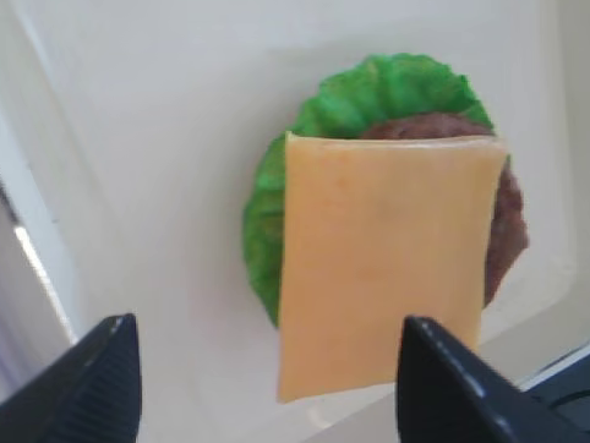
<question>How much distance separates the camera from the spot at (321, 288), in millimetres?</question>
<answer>It's roughly 191 millimetres from the lens.</answer>
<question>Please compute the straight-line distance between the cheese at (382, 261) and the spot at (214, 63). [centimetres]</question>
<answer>Looks like 8.9 centimetres.</answer>
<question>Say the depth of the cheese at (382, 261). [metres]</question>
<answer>It's about 0.197 metres away.</answer>
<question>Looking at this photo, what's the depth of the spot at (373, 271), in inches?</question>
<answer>Looks like 7.7 inches.</answer>
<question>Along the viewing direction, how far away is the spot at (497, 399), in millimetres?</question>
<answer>It's about 88 millimetres away.</answer>
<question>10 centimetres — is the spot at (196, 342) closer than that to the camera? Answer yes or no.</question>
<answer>No</answer>
